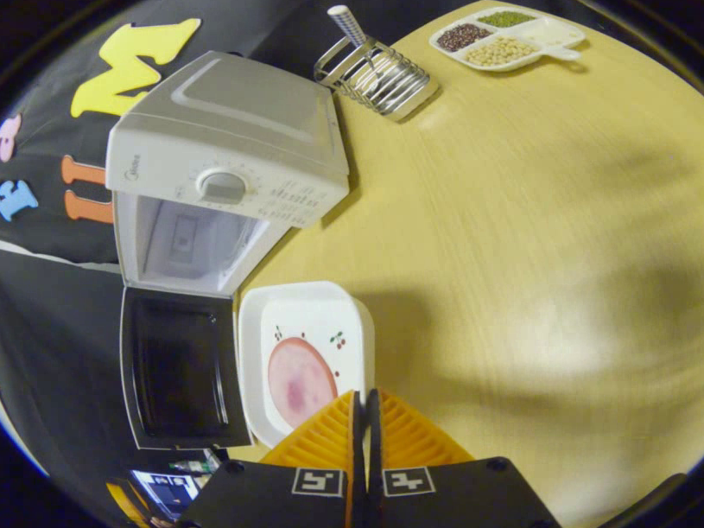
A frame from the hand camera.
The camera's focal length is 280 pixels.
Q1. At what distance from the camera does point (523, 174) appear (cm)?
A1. 14.6 centimeters or so.

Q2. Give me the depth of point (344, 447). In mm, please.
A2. I'd estimate 83 millimeters.

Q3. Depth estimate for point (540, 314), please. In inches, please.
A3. Somewhere near 5.0 inches.

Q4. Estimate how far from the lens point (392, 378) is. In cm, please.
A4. I'd estimate 20.4 centimeters.

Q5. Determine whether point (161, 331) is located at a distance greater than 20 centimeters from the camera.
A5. yep

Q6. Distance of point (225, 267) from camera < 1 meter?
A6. yep

